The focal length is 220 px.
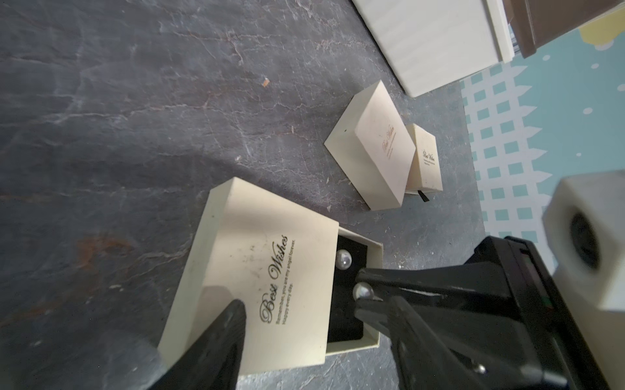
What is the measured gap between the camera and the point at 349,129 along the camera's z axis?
0.628ft

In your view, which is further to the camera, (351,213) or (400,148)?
(400,148)

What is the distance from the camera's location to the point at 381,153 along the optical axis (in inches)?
8.23

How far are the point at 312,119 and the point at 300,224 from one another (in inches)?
4.24

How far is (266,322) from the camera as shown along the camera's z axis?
0.351 feet

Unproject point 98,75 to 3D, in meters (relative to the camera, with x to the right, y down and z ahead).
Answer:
(-0.104, -0.051, 0.104)

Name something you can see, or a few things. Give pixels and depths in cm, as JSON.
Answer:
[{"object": "drawer-style jewelry box", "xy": [270, 269], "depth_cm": 11.3}]

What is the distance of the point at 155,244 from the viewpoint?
10.9 cm

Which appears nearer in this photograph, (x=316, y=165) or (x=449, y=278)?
(x=449, y=278)

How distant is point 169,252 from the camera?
4.43 inches

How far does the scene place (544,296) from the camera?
0.381ft

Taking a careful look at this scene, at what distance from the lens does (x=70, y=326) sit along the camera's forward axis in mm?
87

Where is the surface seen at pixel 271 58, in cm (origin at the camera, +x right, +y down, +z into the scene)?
(-3.6, -10.1, 18.0)

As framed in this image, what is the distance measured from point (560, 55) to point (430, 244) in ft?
2.240

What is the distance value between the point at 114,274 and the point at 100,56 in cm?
9.8

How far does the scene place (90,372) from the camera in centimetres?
8.8

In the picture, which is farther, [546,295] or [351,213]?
[351,213]

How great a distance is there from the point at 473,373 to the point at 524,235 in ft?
2.344
